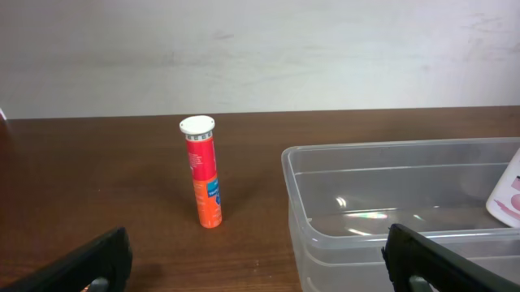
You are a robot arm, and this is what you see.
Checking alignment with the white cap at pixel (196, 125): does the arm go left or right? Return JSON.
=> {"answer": "left"}
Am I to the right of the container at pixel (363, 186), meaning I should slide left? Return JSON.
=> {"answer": false}
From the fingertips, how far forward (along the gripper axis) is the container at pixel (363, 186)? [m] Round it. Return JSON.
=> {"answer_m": 0.20}
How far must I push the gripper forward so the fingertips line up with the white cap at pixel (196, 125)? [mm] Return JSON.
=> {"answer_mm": 174}
